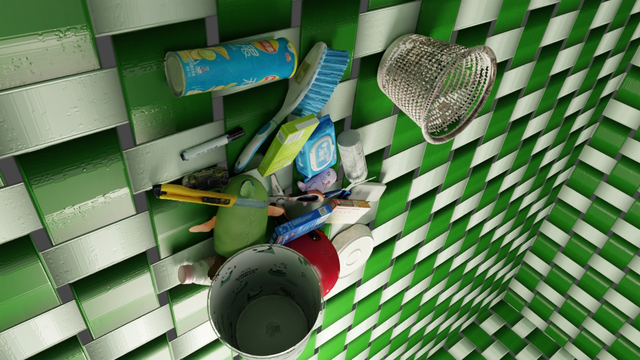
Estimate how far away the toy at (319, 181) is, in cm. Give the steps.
Edges: (300, 190), (336, 173)
Physical span parallel to the image plane ≈ 9.7 cm
Span in pixels = sqrt((336 - 300)^2 + (190 - 173)^2) = 40 px
Focal length ≈ 460 px
Distance = focal length * physical span / span in pixels = 460 * 9.7 / 40 = 111.5 cm
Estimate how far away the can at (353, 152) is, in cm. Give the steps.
Edges: (346, 129), (357, 181)
Physical span parallel to the image plane ≈ 13.1 cm
Span in pixels = sqrt((357 - 346)^2 + (181 - 129)^2) = 53 px
Distance = focal length * physical span / span in pixels = 460 * 13.1 / 53 = 113.7 cm
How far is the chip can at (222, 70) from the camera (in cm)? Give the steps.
Edges: (165, 75), (296, 58)
Physical span parallel to the image plane ≈ 21.8 cm
Span in pixels = sqrt((296 - 165)^2 + (75 - 58)^2) = 132 px
Distance = focal length * physical span / span in pixels = 460 * 21.8 / 132 = 76.0 cm
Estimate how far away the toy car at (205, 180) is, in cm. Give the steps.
Edges: (181, 184), (229, 175)
Physical span parallel to the image plane ≈ 9.2 cm
Span in pixels = sqrt((229 - 181)^2 + (184 - 175)^2) = 49 px
Distance = focal length * physical span / span in pixels = 460 * 9.2 / 49 = 86.4 cm
